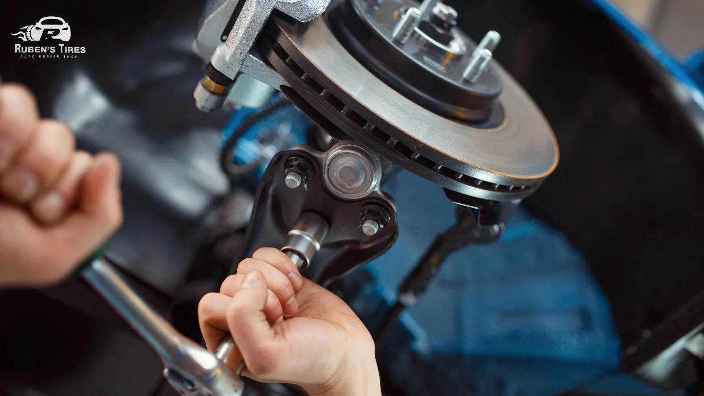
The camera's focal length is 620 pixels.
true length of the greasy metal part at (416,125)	10.2 inches
